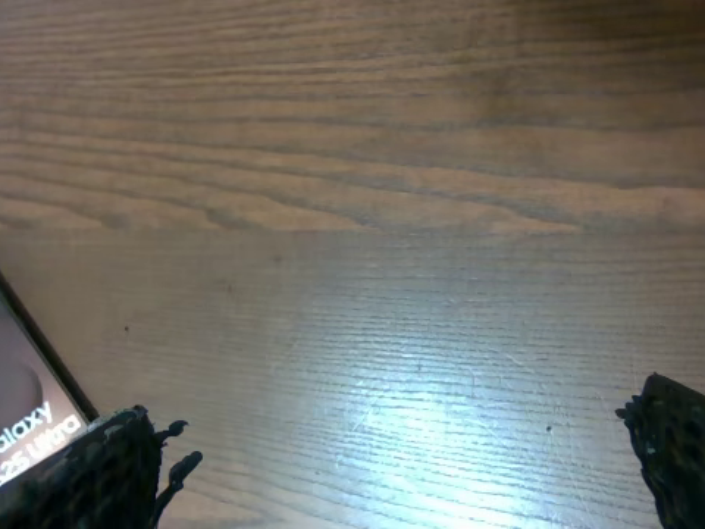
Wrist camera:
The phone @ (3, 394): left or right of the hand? In this image, the phone @ (3, 394) sits on the gripper's left.
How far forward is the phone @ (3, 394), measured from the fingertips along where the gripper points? Looking down the gripper's axis, the fingertips are behind the phone @ (3, 394) by 19.7 cm.
